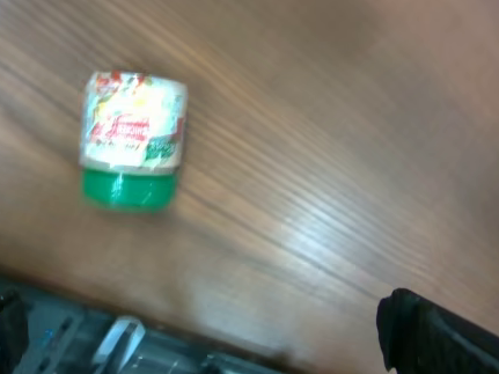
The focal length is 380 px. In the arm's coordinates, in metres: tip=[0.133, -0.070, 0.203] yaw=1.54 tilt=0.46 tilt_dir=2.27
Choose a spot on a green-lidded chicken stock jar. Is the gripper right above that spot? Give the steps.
Green-lidded chicken stock jar: pixel (133, 101)
Spot straight below the gripper: (123, 193)
Gap right in the image ≈ 0.007 m
Gap up in the image ≈ 0.058 m
Image right, in the arm's axes = (cos(yaw), sin(yaw)) = (cos(1.54), sin(1.54)) = (0.031, 1.000)
Image up, in the arm's axes = (-sin(yaw), cos(yaw)) = (-1.000, 0.031)
Move = gap right × image right + gap up × image up = 0.007 × (0.031, 1.000) + 0.058 × (-1.000, 0.031) = (-0.058, 0.009) m
New position = tip + move = (0.133, -0.070) + (-0.058, 0.009) = (0.075, -0.061) m
Length of the move = √((-0.058)² + 0.009²) = 0.059 m
Lined up (within 0.02 m)? 0.059 ≥ 0.02, so no
